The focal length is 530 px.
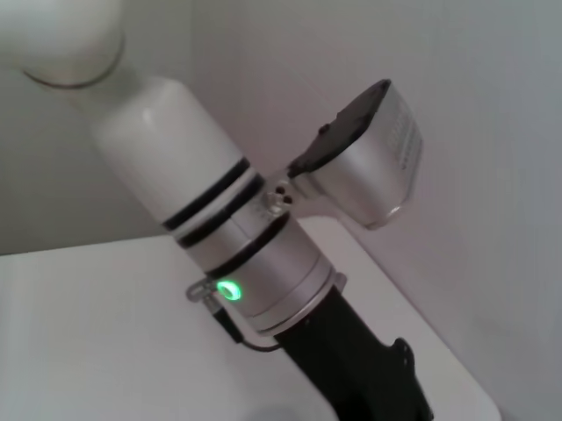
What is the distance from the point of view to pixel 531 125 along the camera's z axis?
1.606ft

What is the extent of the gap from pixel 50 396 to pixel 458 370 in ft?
1.43

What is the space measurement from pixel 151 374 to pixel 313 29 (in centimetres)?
53.3

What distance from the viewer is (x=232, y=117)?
1.14 m

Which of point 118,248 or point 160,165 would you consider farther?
point 118,248

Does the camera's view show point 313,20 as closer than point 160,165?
No

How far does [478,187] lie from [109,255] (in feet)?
1.52

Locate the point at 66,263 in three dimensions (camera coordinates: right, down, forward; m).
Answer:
(-0.281, 0.066, 0.682)

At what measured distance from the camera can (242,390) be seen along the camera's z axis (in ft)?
1.75

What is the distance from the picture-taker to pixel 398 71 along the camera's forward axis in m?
0.64

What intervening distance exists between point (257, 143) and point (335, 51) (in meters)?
0.34

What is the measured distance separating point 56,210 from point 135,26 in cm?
40.7

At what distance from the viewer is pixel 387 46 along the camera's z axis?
64.9cm

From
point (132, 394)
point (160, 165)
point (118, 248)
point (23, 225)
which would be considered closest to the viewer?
point (160, 165)

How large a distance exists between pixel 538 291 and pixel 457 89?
8.66 inches

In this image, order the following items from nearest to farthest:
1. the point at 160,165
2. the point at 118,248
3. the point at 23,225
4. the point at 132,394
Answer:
the point at 160,165
the point at 132,394
the point at 118,248
the point at 23,225

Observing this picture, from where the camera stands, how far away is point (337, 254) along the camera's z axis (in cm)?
78.3

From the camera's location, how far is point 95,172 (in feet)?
3.53

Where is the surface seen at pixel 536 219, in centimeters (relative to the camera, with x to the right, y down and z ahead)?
(23.4, 0.7, 50.4)

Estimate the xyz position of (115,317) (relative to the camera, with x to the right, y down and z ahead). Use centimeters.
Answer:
(-19.4, 12.1, 60.7)

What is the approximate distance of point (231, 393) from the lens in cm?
52.9

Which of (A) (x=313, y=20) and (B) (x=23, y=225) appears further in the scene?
(B) (x=23, y=225)

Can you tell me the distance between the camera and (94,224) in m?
1.14
